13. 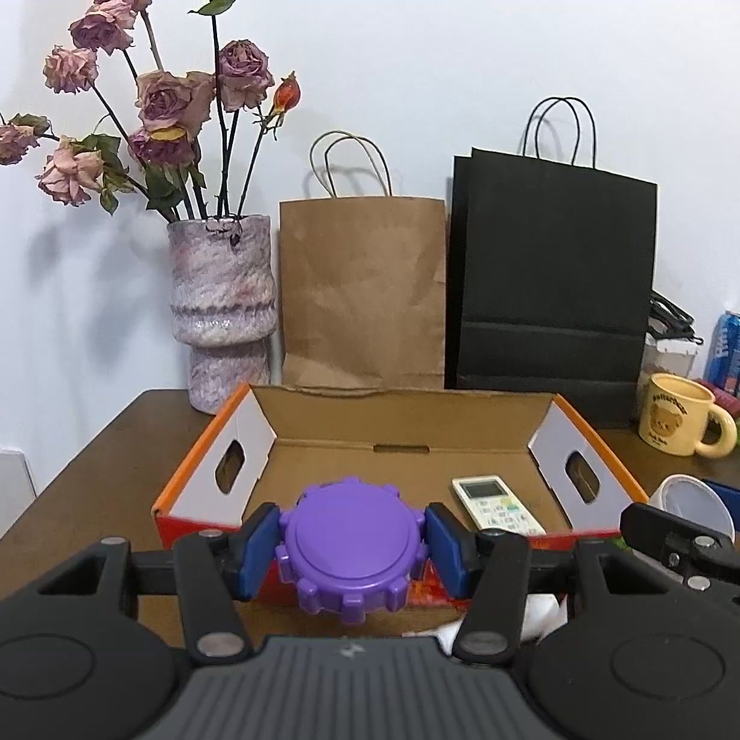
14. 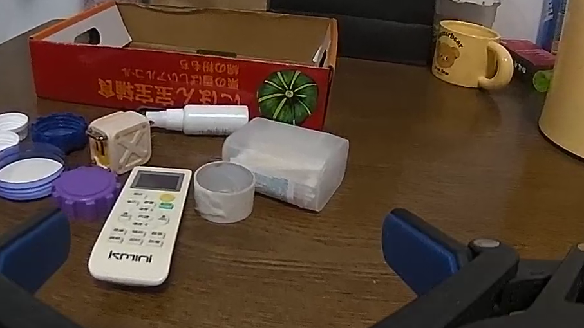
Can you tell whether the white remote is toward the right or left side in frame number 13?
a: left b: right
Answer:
b
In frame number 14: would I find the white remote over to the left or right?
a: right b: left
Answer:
b
